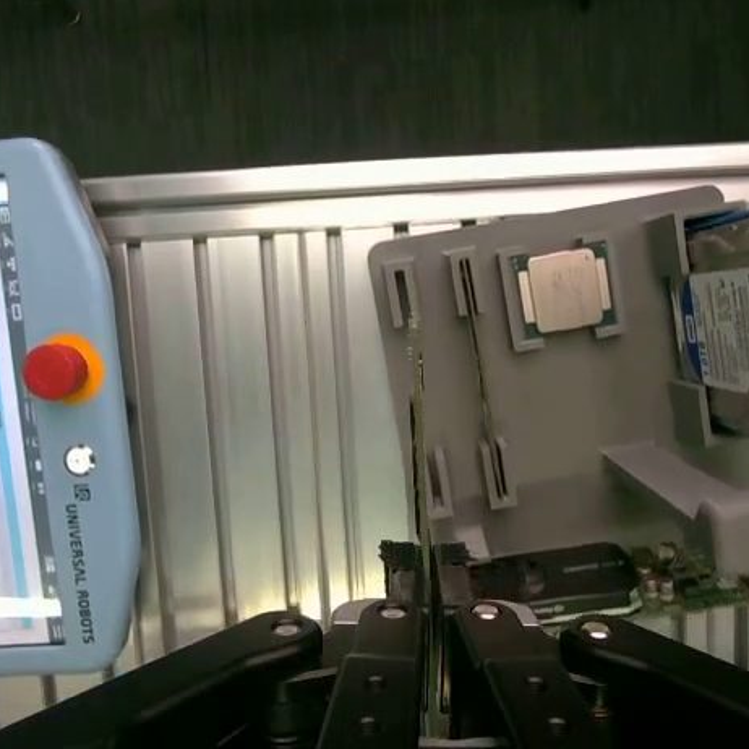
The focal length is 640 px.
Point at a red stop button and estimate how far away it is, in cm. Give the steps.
Position in the image: (55, 367)
Edges: (25, 372), (86, 372)
Size in pixels = 86 − 25 = 61 px
True size ≈ 2.9 cm
Depth = focal length × true size / size in pixels = 640 × 2.9 / 61 = 30.4 cm
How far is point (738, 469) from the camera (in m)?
0.375
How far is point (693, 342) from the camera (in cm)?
34.1
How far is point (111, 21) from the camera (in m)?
1.188
